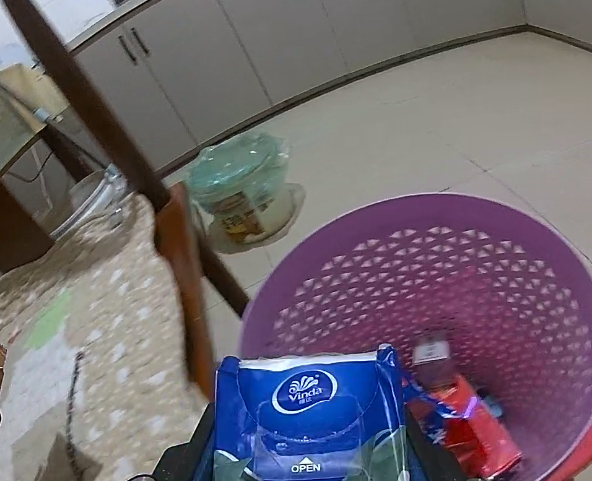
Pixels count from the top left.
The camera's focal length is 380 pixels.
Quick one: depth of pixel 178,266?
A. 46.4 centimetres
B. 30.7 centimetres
B

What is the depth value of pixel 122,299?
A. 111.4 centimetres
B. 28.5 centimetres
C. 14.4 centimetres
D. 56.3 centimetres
B

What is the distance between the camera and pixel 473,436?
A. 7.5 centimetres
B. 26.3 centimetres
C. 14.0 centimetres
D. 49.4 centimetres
B

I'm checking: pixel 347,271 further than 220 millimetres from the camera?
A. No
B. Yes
B

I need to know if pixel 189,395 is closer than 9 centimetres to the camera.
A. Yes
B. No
B

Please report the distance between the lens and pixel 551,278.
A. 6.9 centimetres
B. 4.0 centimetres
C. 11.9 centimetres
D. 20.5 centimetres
D

